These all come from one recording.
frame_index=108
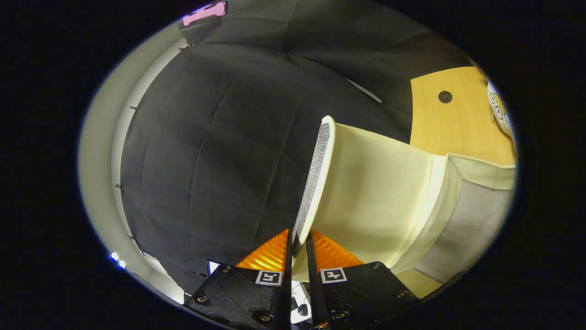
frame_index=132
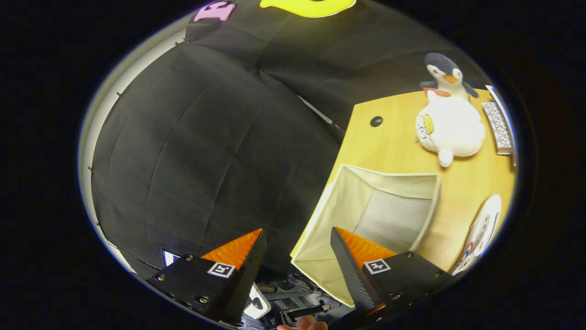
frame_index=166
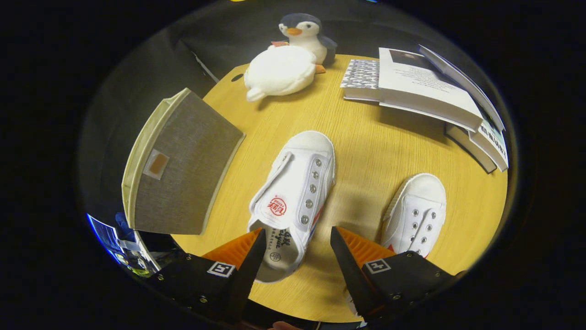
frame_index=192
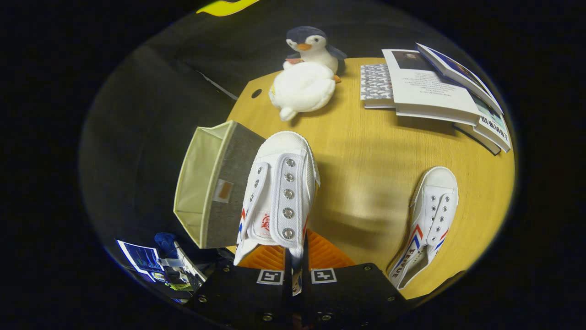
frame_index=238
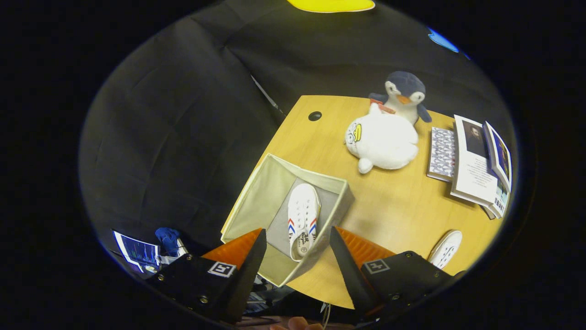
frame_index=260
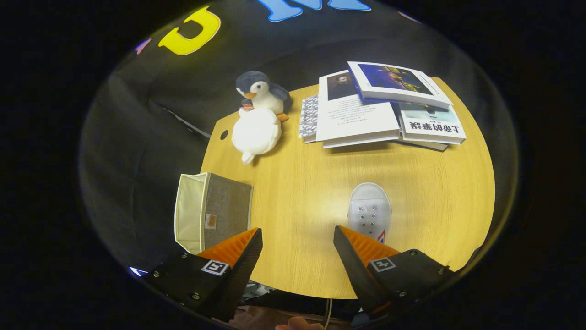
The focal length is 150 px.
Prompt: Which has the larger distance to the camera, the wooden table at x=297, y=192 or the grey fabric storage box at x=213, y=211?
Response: The wooden table.

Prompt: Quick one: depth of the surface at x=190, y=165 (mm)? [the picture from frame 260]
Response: Its depth is about 913 millimetres.

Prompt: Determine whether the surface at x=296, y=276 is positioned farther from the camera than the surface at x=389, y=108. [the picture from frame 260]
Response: yep

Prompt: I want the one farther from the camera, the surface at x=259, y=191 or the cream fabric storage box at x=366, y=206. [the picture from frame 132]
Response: That would be the surface at x=259, y=191.

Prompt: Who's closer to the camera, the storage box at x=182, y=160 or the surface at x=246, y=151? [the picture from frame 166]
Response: the storage box at x=182, y=160

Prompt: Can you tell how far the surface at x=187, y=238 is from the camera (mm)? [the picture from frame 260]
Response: Depth: 350 millimetres.

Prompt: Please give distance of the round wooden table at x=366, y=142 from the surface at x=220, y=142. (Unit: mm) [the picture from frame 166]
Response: About 249 millimetres apart.

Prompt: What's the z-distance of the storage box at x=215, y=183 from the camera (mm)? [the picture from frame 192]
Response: Maybe 203 millimetres.

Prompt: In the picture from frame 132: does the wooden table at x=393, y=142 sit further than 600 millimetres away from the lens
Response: nope

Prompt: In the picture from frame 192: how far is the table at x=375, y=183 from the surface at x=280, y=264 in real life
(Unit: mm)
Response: About 233 millimetres.

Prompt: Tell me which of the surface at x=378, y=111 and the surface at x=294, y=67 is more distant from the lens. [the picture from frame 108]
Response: the surface at x=378, y=111

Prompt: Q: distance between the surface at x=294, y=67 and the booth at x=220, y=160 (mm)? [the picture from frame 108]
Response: About 644 millimetres, straight-line.

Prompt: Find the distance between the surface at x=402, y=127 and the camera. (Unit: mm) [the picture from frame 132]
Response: That's 373 millimetres.

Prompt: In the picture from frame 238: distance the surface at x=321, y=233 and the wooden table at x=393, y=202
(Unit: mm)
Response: About 229 millimetres, straight-line.

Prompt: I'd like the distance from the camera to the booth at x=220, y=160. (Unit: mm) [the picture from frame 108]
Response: Somewhere near 622 millimetres.

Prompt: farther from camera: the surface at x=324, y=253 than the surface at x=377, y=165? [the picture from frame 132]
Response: nope

